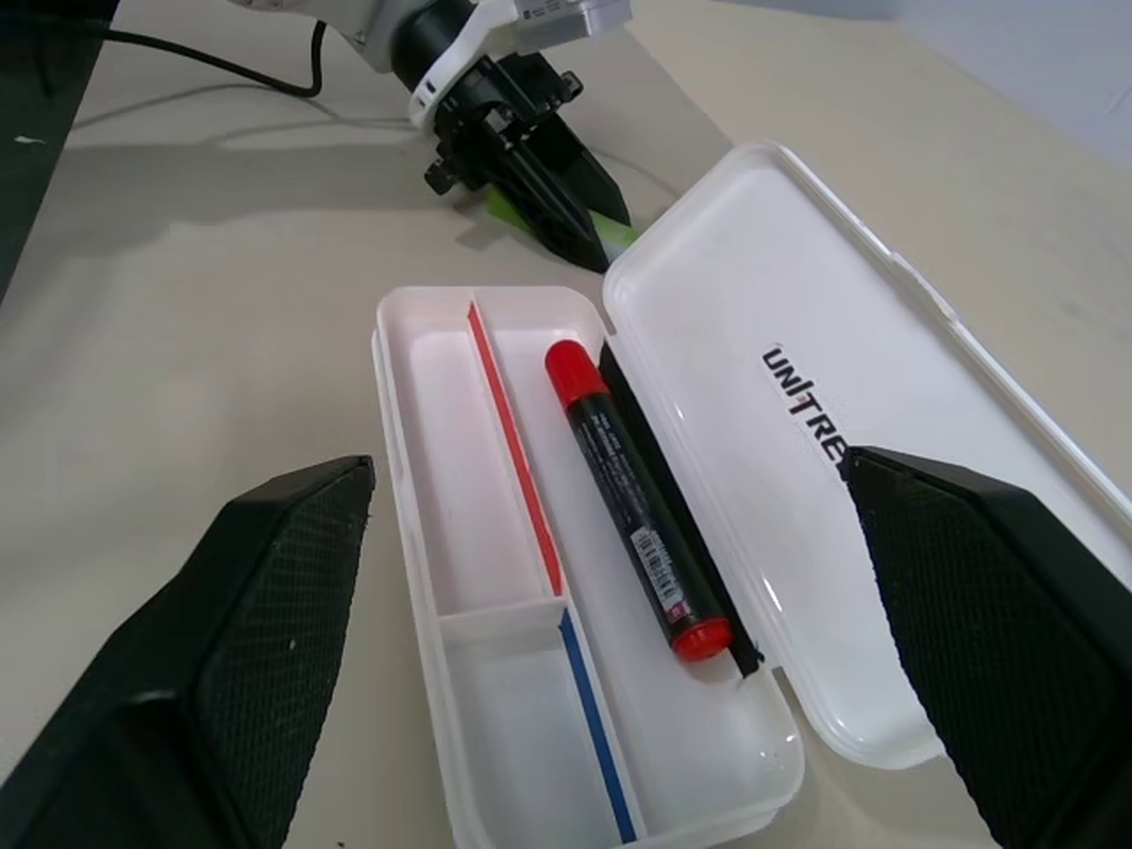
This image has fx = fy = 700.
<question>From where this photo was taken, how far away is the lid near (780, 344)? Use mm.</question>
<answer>210 mm from the camera.</answer>
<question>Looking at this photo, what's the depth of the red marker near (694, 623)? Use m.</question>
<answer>Maybe 0.184 m.</answer>
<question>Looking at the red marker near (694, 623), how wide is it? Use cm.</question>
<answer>Approximately 1.5 cm.</answer>
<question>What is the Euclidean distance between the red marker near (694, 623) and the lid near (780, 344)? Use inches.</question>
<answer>roughly 3.4 in</answer>
